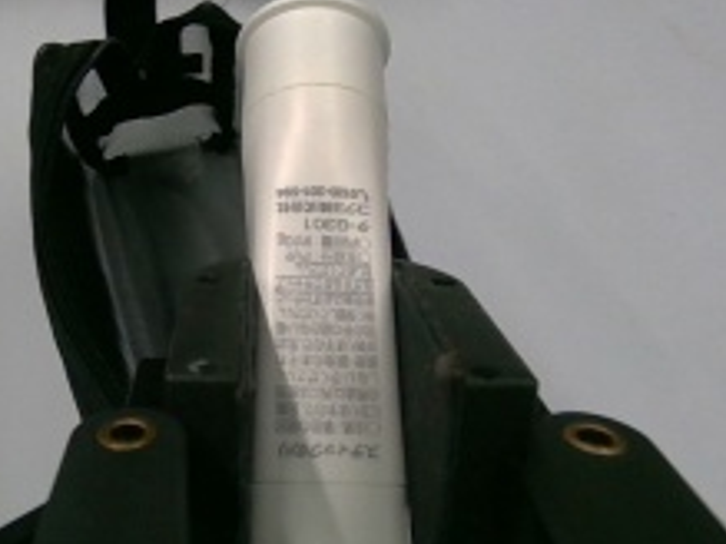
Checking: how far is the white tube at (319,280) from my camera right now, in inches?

3.9 in, roughly.

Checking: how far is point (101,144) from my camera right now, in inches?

10.0 in, roughly.

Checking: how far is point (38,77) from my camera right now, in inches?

7.8 in, roughly.

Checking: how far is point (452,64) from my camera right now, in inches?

12.2 in, roughly.

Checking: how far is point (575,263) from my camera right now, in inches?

10.0 in, roughly.

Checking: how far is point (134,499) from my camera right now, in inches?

2.3 in, roughly.

